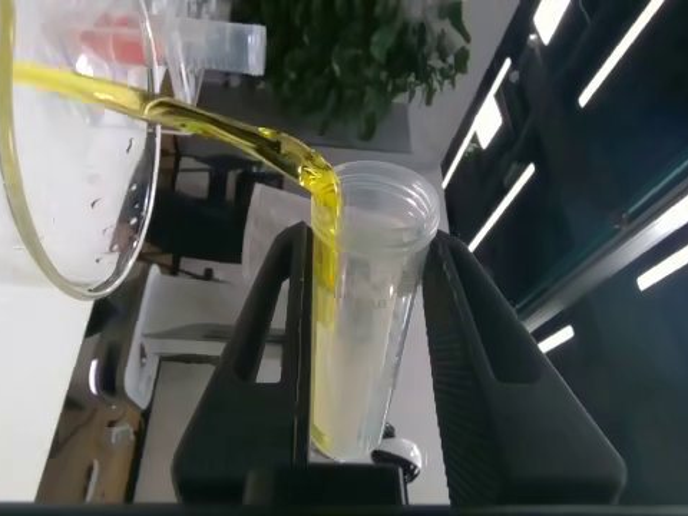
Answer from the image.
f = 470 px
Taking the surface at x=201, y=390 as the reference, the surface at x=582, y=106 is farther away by 111 centimetres.
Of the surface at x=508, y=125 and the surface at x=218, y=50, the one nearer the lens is the surface at x=218, y=50.
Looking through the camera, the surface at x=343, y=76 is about 278 centimetres away.
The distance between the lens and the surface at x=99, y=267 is 36 centimetres.
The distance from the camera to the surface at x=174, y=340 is 191 centimetres.
